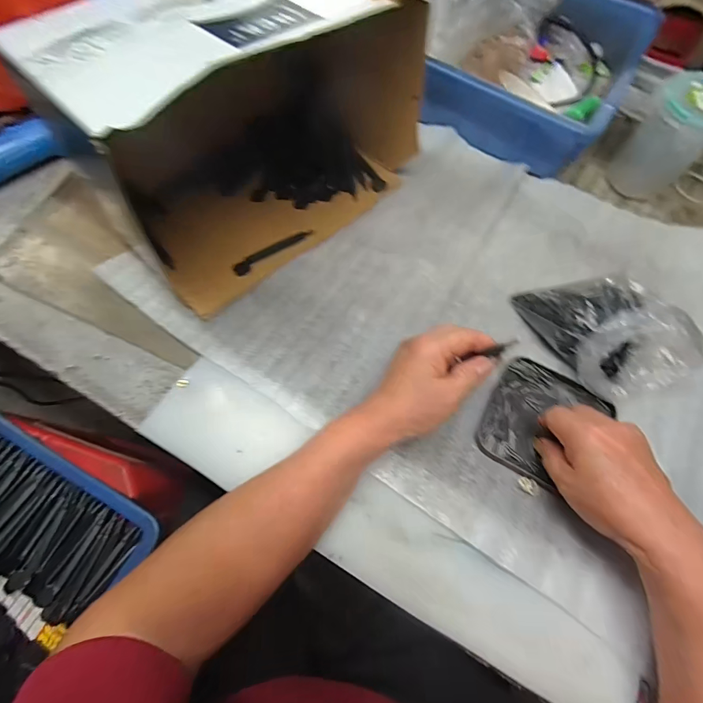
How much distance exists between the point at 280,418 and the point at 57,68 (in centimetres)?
27.4

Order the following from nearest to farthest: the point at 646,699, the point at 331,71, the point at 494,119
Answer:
1. the point at 646,699
2. the point at 331,71
3. the point at 494,119

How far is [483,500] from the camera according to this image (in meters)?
0.30

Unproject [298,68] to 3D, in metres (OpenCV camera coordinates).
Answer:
(-0.055, -0.291, 0.402)

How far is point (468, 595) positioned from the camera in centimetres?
27.4

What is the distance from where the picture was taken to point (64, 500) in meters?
0.42

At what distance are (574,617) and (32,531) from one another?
1.691 feet

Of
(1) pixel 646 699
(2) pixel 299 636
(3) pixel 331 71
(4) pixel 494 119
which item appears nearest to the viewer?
(1) pixel 646 699

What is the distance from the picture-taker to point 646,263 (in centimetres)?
42.5

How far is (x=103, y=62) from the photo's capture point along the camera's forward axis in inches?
9.54

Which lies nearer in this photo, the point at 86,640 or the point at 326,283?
the point at 86,640

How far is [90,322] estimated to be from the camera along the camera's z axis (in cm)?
35.9

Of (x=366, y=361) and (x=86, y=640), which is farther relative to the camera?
(x=366, y=361)

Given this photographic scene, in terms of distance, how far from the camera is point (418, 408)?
272 millimetres

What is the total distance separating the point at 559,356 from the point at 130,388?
1.291 feet

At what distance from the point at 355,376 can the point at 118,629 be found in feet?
0.75

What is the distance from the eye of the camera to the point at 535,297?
14.50 inches

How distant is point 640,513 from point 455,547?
12.1cm

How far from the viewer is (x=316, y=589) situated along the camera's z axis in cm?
38.6

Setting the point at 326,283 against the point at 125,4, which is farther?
the point at 326,283

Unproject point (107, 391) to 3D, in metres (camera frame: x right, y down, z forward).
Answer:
(-0.211, 0.035, 0.331)

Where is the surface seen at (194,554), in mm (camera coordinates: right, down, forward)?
(-94, 122, 227)

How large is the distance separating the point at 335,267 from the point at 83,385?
25.6 centimetres
